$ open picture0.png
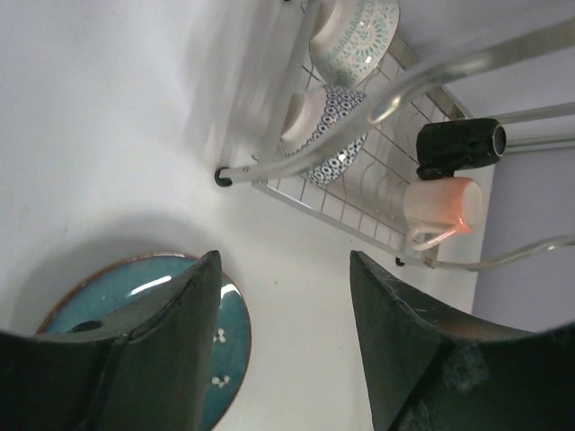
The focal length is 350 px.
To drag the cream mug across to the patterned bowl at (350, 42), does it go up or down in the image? up
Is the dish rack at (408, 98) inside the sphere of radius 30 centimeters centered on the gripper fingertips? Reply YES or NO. YES
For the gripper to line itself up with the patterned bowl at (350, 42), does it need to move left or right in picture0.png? right
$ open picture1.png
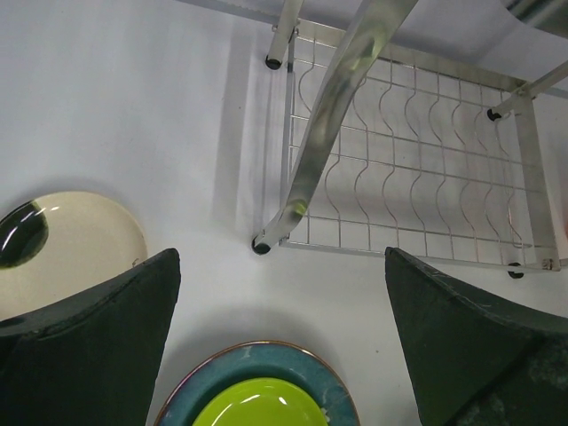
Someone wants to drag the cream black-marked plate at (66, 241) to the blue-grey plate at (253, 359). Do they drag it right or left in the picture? right
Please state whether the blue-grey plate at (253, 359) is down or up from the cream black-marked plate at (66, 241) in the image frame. down
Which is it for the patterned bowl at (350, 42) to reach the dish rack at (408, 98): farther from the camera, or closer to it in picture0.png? closer
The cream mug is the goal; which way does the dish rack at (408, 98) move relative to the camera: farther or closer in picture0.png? farther
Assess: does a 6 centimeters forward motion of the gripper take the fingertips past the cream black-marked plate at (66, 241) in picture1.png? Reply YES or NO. NO
